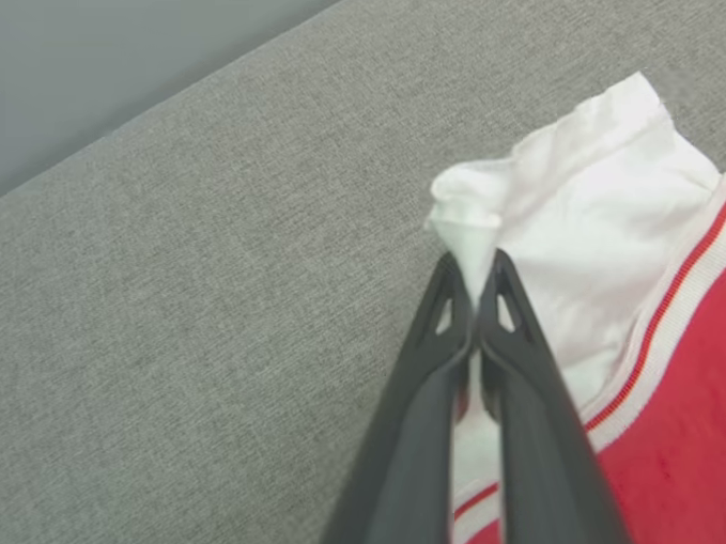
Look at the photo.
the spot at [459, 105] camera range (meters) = 0.211
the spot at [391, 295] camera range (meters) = 0.191
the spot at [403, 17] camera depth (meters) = 0.241
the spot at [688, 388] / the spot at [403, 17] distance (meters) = 0.201
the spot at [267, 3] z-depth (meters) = 0.441
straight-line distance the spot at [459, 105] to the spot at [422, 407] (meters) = 0.168
